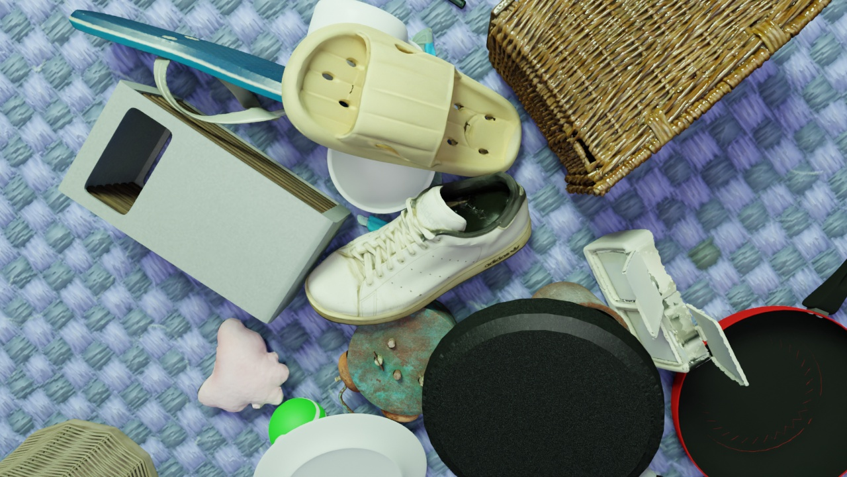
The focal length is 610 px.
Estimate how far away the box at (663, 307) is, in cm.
57.3
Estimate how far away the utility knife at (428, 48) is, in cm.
63.7
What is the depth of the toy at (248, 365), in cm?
66.0
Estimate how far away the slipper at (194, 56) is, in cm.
59.1
